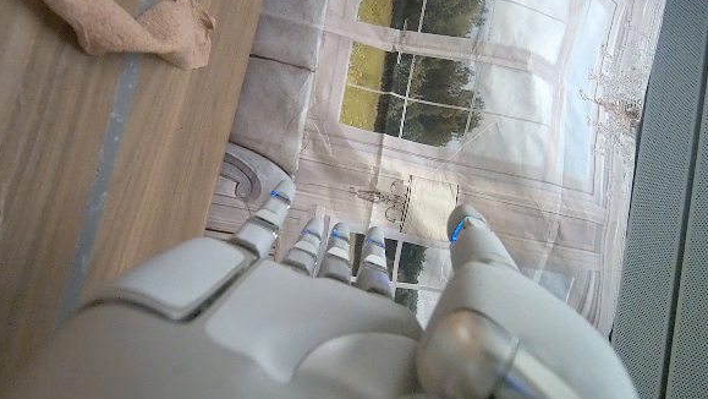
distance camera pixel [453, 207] 56.9 cm.
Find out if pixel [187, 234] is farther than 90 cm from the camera No.
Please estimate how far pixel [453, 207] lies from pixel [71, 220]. 55.8 cm.
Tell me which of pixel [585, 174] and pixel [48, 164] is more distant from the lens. Pixel [585, 174].
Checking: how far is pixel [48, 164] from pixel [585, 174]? 80.0 cm.
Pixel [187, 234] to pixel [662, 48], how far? 201.9 cm.
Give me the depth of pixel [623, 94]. 64.5 cm.
